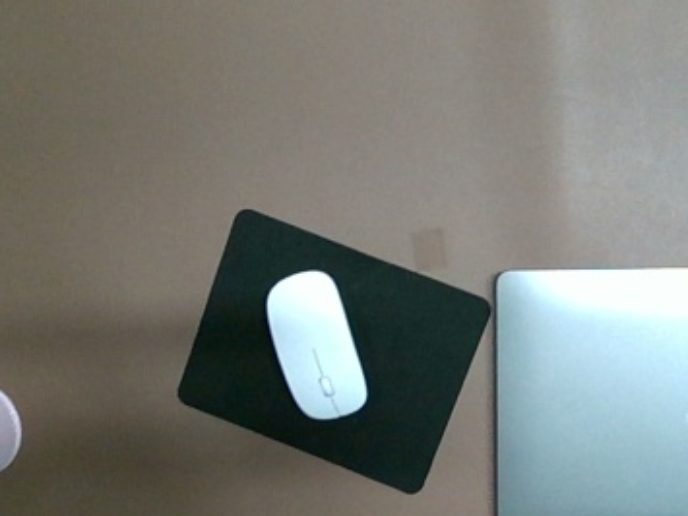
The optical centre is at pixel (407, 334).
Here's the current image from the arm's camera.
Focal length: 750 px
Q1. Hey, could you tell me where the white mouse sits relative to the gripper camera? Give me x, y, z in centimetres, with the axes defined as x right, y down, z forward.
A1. (-6.6, 1.4, 55.4)

